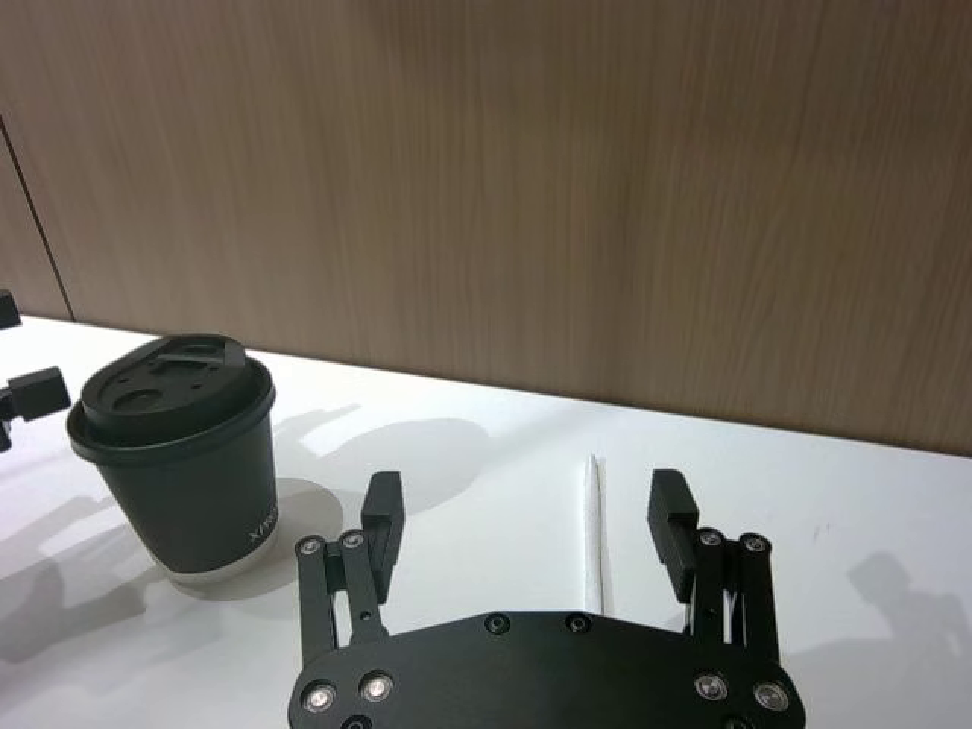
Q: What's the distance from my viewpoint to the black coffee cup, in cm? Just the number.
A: 25.1
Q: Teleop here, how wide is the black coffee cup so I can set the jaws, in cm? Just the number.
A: 8.2
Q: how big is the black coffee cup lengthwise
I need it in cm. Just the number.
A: 11.8
